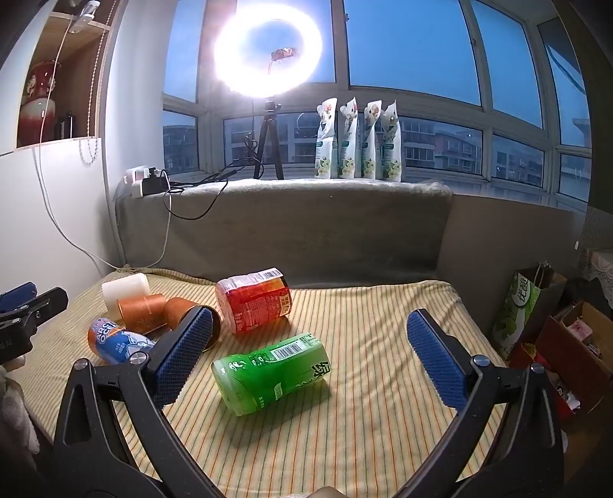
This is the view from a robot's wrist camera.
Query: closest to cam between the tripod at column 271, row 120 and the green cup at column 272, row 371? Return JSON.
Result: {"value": "green cup"}
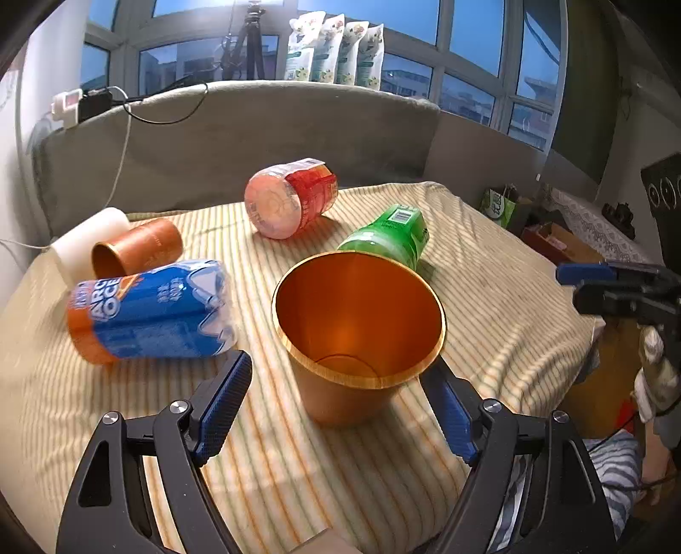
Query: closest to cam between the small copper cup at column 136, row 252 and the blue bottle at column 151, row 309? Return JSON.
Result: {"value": "blue bottle"}
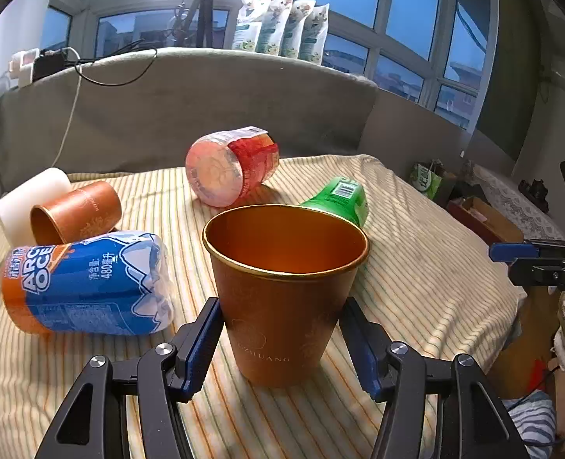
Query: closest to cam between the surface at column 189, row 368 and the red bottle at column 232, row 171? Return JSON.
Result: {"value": "surface at column 189, row 368"}
